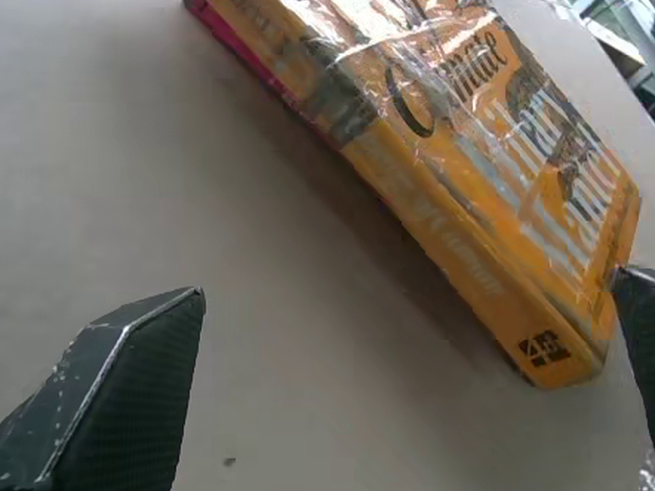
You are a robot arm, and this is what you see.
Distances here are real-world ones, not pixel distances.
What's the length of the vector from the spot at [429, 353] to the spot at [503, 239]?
5.3 cm.
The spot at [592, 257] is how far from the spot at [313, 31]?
13.9 cm.
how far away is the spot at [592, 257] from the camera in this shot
23.0 cm.
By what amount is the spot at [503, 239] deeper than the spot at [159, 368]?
11.7 cm.
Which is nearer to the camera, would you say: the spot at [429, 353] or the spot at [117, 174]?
The spot at [117, 174].
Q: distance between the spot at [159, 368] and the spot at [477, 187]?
15.0 cm.
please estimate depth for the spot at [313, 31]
19.3 cm.
